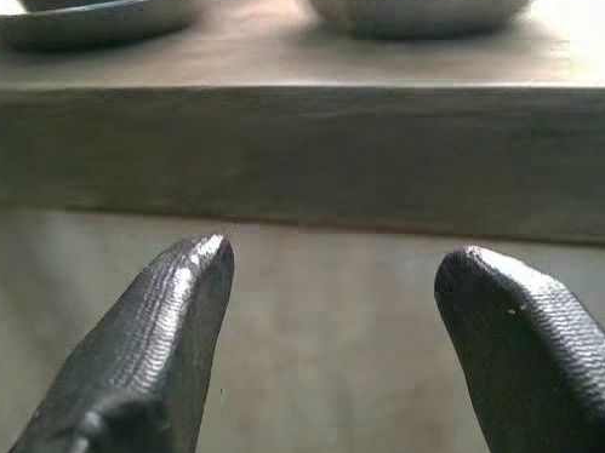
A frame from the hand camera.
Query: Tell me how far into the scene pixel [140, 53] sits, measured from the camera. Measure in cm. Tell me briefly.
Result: Roughly 28.7 cm.
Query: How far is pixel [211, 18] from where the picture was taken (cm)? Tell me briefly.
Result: 35.9 cm or so.
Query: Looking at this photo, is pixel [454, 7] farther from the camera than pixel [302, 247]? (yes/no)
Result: no
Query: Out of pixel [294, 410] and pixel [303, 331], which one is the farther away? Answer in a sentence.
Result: That's pixel [294, 410].
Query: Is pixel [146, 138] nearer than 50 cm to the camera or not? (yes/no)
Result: yes
